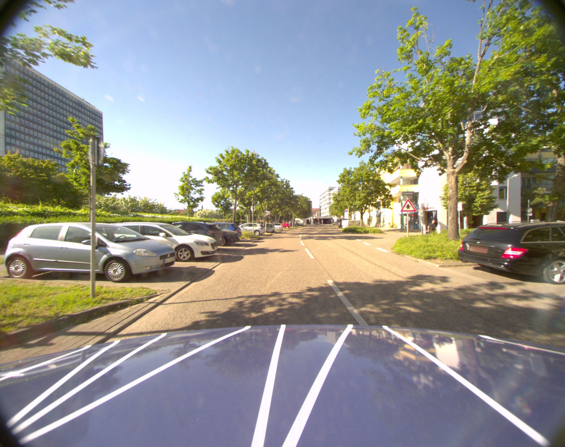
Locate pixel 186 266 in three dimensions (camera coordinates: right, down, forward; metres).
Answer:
(-3.68, 1.54, 7.50)

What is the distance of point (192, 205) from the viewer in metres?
20.2

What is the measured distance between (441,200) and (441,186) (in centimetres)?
193

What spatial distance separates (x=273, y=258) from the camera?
905 cm

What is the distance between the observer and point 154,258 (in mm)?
5403

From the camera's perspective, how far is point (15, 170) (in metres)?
18.7

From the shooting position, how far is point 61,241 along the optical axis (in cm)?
509

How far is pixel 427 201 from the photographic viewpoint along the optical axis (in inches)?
1250

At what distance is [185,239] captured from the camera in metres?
7.97

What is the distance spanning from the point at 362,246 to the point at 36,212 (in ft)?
74.1

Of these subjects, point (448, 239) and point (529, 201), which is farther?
point (529, 201)

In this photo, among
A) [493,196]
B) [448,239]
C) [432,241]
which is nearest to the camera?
[448,239]

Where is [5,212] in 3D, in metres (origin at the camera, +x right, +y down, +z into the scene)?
(-17.53, -0.83, 12.52)

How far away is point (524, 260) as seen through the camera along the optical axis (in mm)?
4667

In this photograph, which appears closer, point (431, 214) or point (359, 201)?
point (359, 201)

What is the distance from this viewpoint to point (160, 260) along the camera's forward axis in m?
5.51

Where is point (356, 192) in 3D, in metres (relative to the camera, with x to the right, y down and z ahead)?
(10.10, -4.63, 27.57)

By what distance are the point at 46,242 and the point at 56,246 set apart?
0.40 meters

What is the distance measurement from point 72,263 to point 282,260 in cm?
623

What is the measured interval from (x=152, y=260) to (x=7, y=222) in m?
11.8

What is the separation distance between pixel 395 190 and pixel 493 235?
111ft

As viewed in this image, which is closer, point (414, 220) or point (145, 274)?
point (145, 274)

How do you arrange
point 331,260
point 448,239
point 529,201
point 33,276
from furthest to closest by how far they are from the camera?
1. point 529,201
2. point 448,239
3. point 331,260
4. point 33,276
